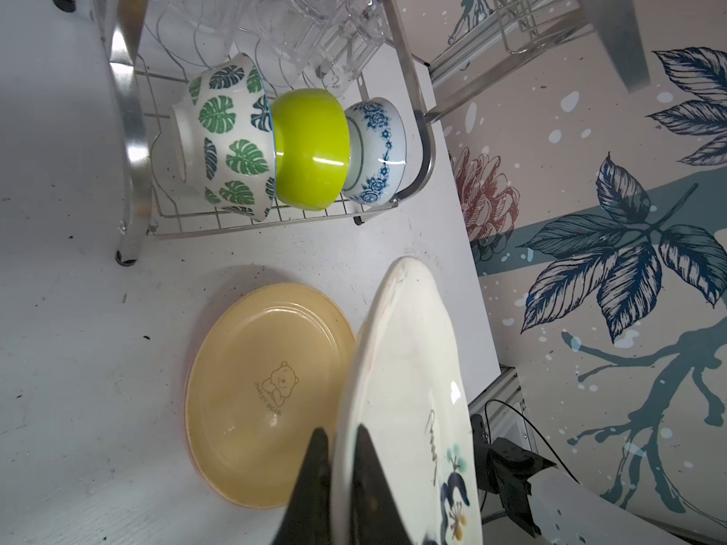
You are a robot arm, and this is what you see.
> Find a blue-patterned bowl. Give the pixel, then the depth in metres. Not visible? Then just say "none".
380,151, 0.317 m
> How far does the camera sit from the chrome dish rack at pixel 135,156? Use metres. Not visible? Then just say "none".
It's about 0.154 m away.
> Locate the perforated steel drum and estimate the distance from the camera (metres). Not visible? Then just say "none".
none
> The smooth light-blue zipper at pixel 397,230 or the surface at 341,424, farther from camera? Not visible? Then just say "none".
none
